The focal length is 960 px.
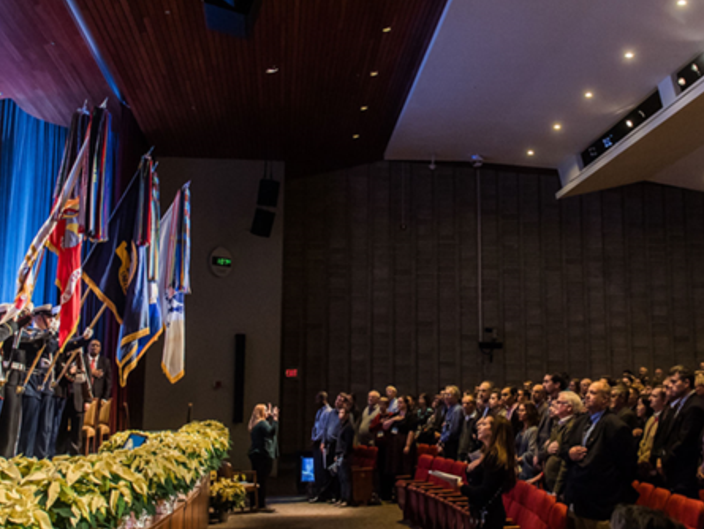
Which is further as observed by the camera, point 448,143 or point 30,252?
point 448,143

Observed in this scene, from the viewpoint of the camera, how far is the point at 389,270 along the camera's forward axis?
1893 cm

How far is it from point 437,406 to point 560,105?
518 centimetres

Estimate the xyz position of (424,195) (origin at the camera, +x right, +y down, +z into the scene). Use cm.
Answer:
(148, -139, 1924)

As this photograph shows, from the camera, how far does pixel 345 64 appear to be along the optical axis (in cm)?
1282

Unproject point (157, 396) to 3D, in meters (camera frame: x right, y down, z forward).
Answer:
(-3.38, 2.29, 17.04)

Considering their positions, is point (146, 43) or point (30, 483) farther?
point (146, 43)

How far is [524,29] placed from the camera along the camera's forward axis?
11758mm

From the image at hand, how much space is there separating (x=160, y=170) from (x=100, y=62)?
6040mm

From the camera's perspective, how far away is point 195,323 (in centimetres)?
1742

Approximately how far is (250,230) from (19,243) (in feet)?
17.3

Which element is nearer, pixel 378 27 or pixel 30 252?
pixel 30 252

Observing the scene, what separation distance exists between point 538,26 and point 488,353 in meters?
8.53

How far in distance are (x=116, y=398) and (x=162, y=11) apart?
6187mm

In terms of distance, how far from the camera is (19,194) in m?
13.2

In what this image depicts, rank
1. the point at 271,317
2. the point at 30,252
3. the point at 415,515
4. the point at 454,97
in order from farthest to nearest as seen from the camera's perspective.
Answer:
1. the point at 271,317
2. the point at 454,97
3. the point at 415,515
4. the point at 30,252

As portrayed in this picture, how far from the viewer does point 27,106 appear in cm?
1256

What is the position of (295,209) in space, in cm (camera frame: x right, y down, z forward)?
(-110, -108, 1879)

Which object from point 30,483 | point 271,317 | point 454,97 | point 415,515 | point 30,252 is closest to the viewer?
point 30,483

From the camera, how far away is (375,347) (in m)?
18.6

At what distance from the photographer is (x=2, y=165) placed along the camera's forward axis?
13.1 m

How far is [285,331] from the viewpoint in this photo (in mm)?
18402

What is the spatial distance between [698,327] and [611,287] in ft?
6.57
